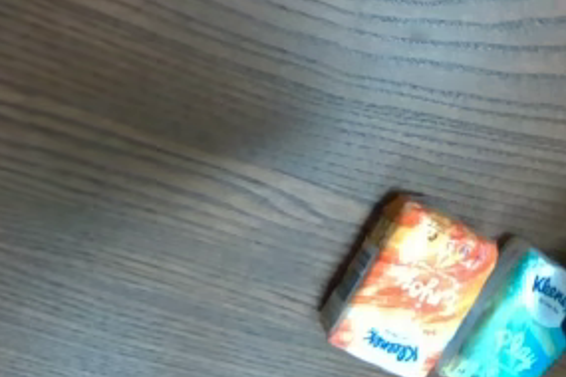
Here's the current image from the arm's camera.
**Question:** Moving a pointer leftward across the image, is the green packet located at (x=509, y=344) reached after the orange packet located at (x=402, y=296)?
A. yes
B. no
**Answer:** B.

**Question:** If the wrist camera were aimed at the orange packet located at (x=402, y=296), which way should it pan to aim at the green packet located at (x=509, y=344), left or right?
A. right
B. left
**Answer:** A.

